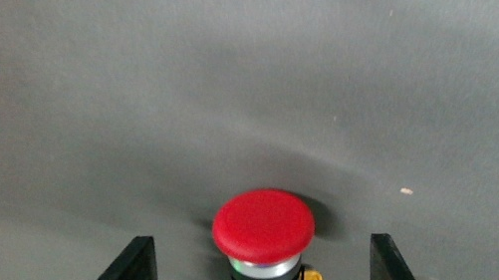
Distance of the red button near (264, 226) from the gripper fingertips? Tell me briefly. Distance from the claw tips to the red button near (264, 226) is estimated at 1.2 in.
